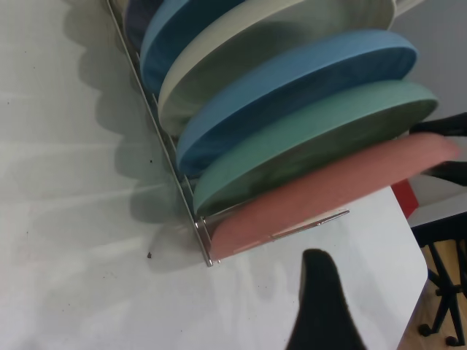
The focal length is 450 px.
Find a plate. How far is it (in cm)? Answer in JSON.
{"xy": [363, 116], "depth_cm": 25.1}
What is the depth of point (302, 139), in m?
0.248
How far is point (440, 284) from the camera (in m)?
2.502
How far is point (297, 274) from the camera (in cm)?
10.9
